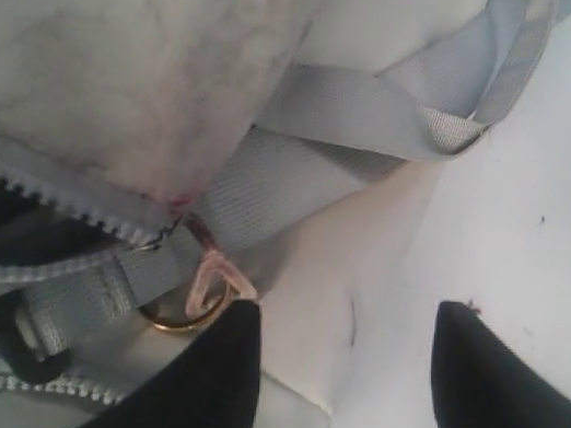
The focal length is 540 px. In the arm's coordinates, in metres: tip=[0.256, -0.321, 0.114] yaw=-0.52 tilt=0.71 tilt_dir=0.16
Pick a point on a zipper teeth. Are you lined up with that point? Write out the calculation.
Zipper teeth: at (72, 198)
Spot straight below the gripper: (222, 297)
Offset right in the picture ~ -0.053 m
Offset up in the picture ~ 0.030 m
Picture right, in the arm's axes = (cos(yaw), sin(yaw)) = (cos(-0.52), sin(-0.52)) = (0.868, -0.497)
Picture up, in the arm's axes = (-sin(yaw), cos(yaw)) = (0.497, 0.868)
Move = offset right * picture right + offset up * picture up = -0.053 * (0.868, -0.497) + 0.030 * (0.497, 0.868) = (-0.031, 0.052) m
New position = tip + move = (0.256, -0.321) + (-0.031, 0.052) = (0.225, -0.269) m
Length of the move = sqrt((-0.031)**2 + 0.052**2) = 0.061 m
Lined up (within 0.02 m)? 0.061 >= 0.02, so no
